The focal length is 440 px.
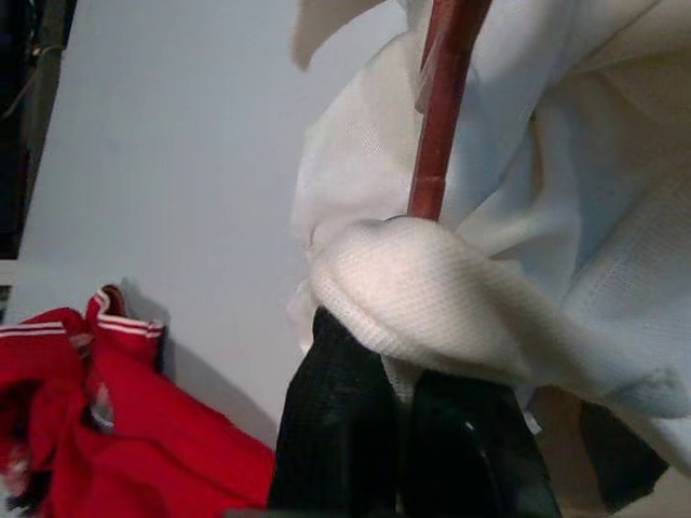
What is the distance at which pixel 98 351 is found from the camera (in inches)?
11.99

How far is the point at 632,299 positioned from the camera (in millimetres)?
94

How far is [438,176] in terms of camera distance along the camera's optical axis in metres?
0.068

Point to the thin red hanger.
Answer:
[437, 120]

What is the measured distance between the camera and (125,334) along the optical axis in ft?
1.079

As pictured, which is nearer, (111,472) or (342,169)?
(342,169)

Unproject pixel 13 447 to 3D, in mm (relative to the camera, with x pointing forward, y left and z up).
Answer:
(306, 235, -128)

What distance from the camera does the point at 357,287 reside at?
61mm

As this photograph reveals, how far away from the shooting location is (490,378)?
0.060 metres

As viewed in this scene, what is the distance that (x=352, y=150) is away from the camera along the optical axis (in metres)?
0.115

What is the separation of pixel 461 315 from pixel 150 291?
1.268ft

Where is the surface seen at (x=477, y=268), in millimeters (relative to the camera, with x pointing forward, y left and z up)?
(58, -17, 0)

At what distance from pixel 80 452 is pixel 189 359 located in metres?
0.091

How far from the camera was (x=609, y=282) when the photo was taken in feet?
0.309

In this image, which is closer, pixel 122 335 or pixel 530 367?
pixel 530 367

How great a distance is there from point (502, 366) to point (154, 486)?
0.275 m

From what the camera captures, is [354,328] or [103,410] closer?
[354,328]

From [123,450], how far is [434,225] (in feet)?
0.967
